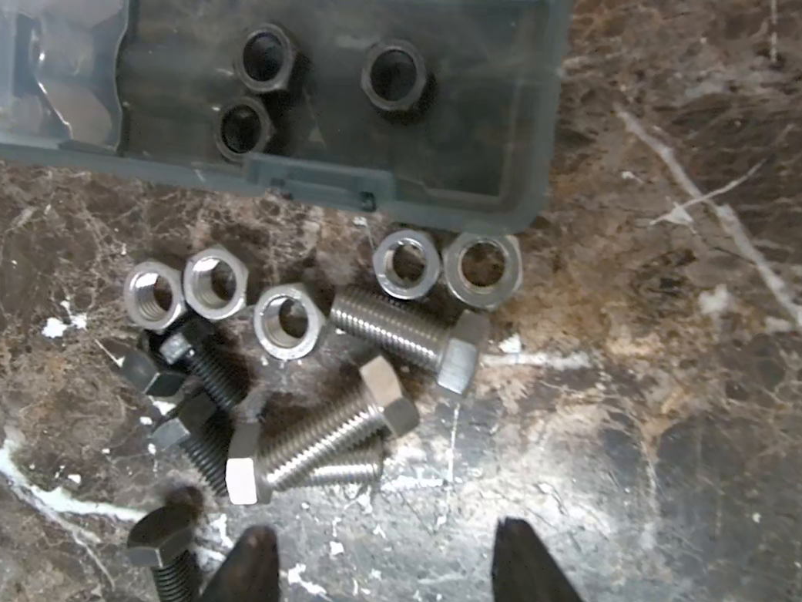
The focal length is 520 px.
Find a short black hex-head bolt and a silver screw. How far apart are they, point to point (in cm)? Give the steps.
Short black hex-head bolt: pixel (159, 543), depth ≈ 18.2 cm
Silver screw: pixel (442, 347), depth ≈ 15.6 cm
Difference in the image plane ≈ 11.8 cm
Depth difference = 18.2 - 15.6 = 2.6 cm
Straight-line distance = √(difference in the image plane² + depth difference²) = √(11.8² + 2.6²) = 12.1 cm
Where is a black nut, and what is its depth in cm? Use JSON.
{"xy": [396, 74], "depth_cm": 16.4}
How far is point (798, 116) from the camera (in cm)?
15.0
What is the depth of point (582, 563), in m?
0.171
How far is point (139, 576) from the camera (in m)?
0.207
